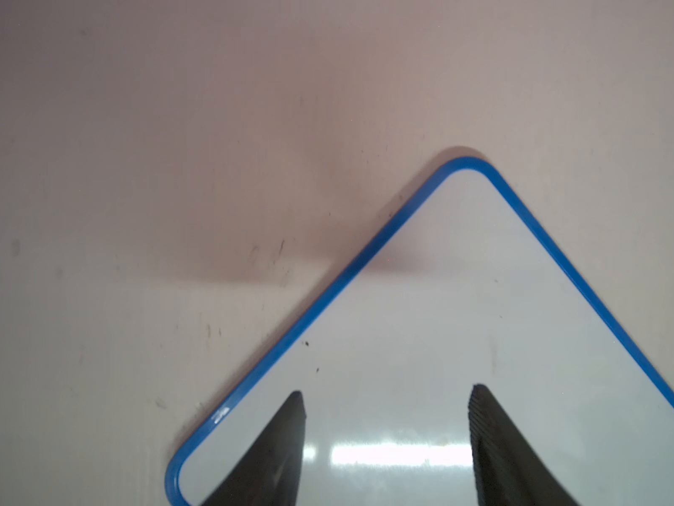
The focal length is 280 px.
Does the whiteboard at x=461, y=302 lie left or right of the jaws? Right, that's it.
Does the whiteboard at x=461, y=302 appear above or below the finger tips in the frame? The whiteboard at x=461, y=302 appears above the finger tips in the frame.
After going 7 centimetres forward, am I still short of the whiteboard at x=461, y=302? nope
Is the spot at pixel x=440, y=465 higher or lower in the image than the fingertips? The spot at pixel x=440, y=465 is lower in the image.
